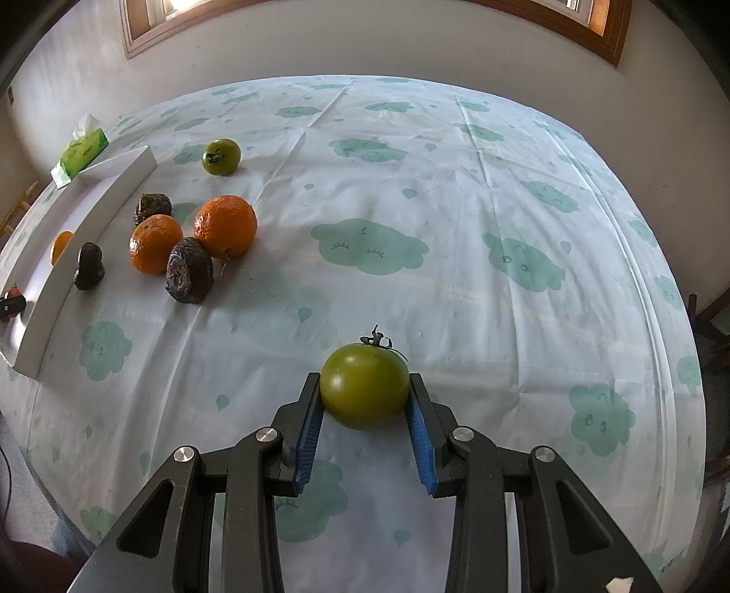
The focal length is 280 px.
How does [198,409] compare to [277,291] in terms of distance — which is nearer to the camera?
[198,409]

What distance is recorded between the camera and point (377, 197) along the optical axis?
19.5cm

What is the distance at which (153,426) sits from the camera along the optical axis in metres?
0.110

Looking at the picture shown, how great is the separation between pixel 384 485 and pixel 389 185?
0.199 meters

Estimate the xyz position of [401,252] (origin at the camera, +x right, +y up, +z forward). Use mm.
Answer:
(24, 35, 169)

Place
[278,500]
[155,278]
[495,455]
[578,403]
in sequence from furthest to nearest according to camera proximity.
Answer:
[155,278], [578,403], [278,500], [495,455]

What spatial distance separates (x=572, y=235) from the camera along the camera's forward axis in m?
0.189

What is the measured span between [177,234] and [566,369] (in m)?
0.259

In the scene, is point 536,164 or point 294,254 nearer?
point 294,254

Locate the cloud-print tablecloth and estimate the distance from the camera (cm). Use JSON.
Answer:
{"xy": [456, 228], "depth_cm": 18.1}

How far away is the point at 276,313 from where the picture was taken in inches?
5.75

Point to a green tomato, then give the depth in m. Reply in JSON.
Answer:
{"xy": [365, 392], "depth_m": 0.097}

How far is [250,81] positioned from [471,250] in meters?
0.609

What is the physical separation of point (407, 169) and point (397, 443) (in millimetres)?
207

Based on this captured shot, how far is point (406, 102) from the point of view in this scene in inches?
12.36

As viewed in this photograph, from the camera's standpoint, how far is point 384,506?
3.94 inches

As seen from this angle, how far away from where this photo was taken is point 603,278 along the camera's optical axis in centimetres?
16.6

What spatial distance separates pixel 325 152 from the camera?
22.9 cm

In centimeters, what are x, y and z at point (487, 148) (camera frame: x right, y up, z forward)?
(13.8, 17.8, 25.2)

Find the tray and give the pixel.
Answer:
(91, 219)
